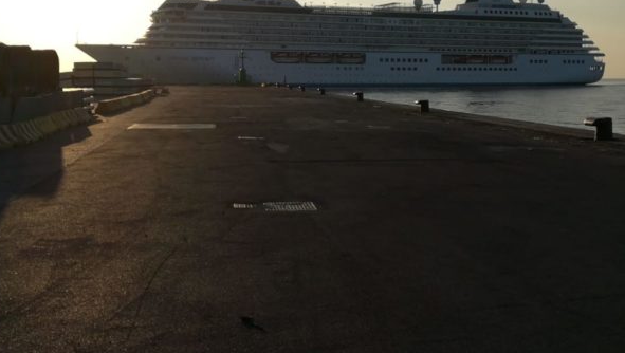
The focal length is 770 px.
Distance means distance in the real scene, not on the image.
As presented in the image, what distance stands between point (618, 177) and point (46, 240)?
30.8ft

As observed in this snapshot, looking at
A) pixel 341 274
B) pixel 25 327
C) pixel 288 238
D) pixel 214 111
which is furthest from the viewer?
pixel 214 111

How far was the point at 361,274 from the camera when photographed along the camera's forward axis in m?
6.58

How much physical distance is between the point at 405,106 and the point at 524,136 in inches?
735

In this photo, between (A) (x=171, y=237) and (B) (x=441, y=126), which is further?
(B) (x=441, y=126)

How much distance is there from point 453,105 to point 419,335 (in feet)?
210

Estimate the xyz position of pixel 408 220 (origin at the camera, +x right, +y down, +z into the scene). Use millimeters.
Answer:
(1148, 520, 9175)

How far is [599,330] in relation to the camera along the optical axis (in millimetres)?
5017

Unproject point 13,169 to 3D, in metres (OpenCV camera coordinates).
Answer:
(-5.51, -0.14, 14.61)

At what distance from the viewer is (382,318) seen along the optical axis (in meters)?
5.31

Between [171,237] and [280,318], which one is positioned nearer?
[280,318]

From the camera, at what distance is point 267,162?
15.6 metres

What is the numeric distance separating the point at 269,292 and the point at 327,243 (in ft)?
6.23

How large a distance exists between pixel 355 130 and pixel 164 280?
18589mm

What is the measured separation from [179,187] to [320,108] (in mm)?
27919

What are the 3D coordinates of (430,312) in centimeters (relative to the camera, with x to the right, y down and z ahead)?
(83, 95, 545)

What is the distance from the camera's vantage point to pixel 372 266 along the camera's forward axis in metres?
6.84

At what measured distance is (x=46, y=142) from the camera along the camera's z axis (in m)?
21.0

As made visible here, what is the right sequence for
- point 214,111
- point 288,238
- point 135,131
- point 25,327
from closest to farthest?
1. point 25,327
2. point 288,238
3. point 135,131
4. point 214,111

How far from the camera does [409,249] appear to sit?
7537mm

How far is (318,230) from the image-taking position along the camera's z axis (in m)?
8.53

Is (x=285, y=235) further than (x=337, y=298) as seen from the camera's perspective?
Yes

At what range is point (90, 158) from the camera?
16664 millimetres
